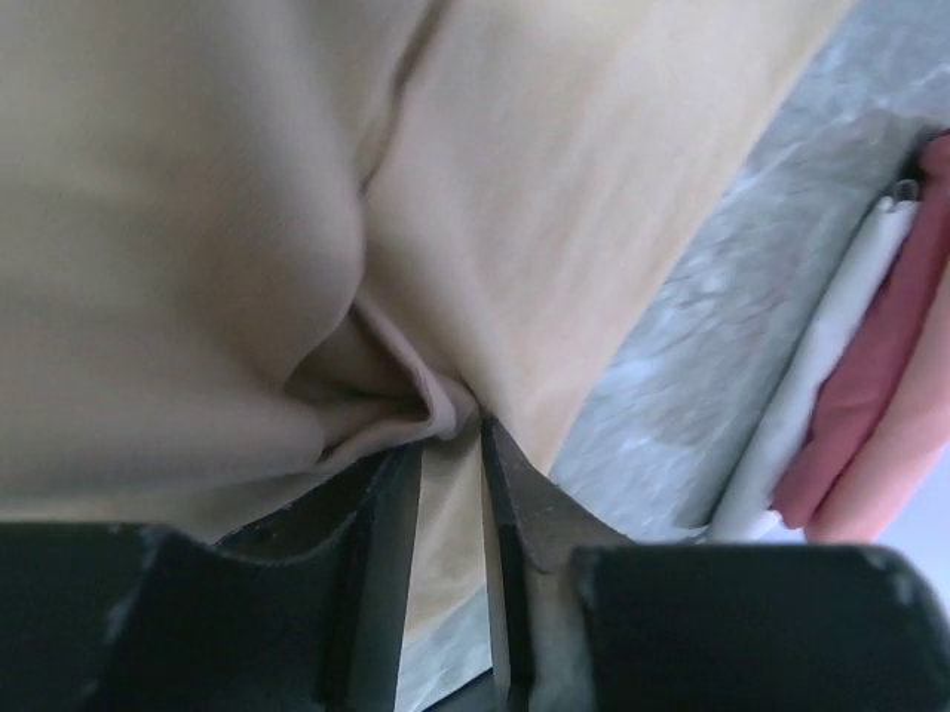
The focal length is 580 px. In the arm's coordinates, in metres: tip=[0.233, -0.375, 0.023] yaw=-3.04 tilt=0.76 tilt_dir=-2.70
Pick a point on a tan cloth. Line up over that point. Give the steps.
Tan cloth: pixel (407, 206)
Where the gripper would land: (449, 428)
Error right in the picture ≈ -0.001 m
Error up in the picture ≈ 0.056 m
Picture right, in the arm's axes = (cos(yaw), sin(yaw)) = (cos(-3.04), sin(-3.04)) = (-0.995, -0.101)
Picture up, in the arm's axes = (-sin(yaw), cos(yaw)) = (0.101, -0.995)
Move = error right · picture right + error up · picture up = -0.001 · (-0.995, -0.101) + 0.056 · (0.101, -0.995) = (0.007, -0.056) m
Target = tip + move = (0.233, -0.375) + (0.007, -0.056) = (0.240, -0.431) m
Length of the move = √(0.007² + (-0.056)²) = 0.056 m
Lined up before moving (within 0.02 m)? 0.056 ≥ 0.02, so no
